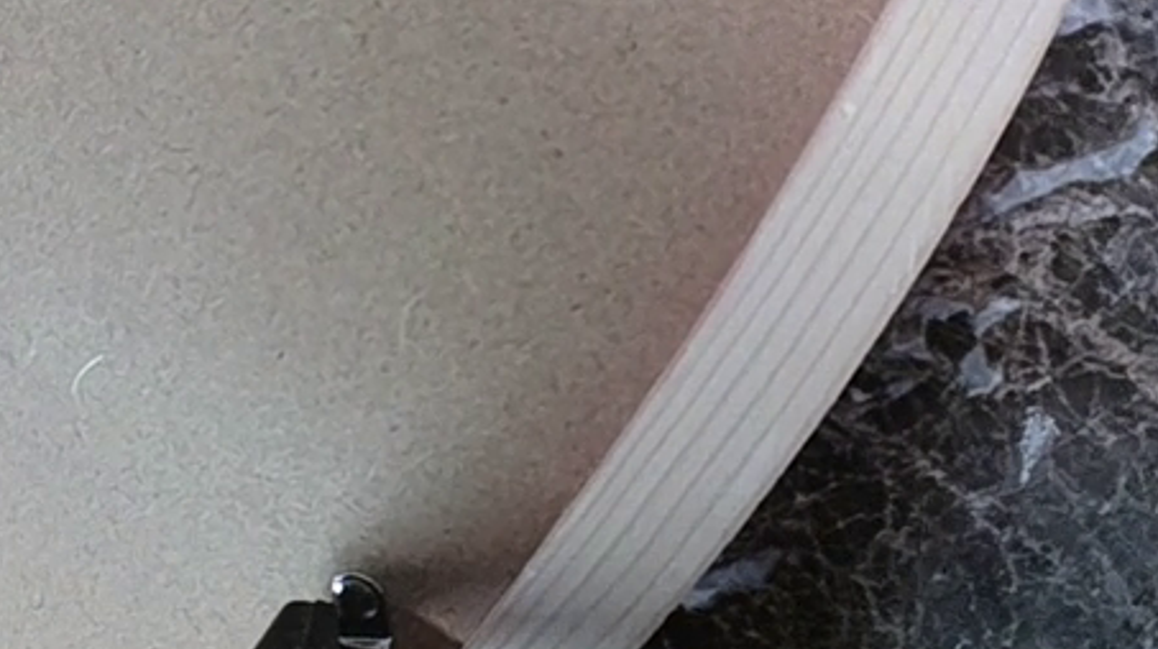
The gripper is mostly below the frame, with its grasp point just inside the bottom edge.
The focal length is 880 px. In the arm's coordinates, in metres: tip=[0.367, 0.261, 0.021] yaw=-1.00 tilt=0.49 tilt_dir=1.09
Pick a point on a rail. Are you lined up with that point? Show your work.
Rail: pixel (888, 172)
Where the gripper would land: (484, 642)
Offset right in the picture ~ 0.042 m
Offset up in the picture ~ 0.055 m
Picture right, in the arm's axes = (cos(yaw), sin(yaw)) = (cos(-1.00), sin(-1.00)) = (0.540, -0.841)
Picture up, in the arm's axes = (-sin(yaw), cos(yaw)) = (0.841, 0.540)
Move = offset right * picture right + offset up * picture up = 0.042 * (0.540, -0.841) + 0.055 * (0.841, 0.540) = (0.069, -0.006) m
New position = tip + move = (0.367, 0.261) + (0.069, -0.006) = (0.436, 0.255) m
Length of the move = sqrt(0.069**2 + (-0.006)**2) = 0.069 m
Lined up (within 0.02 m)? 0.069 >= 0.02, so no
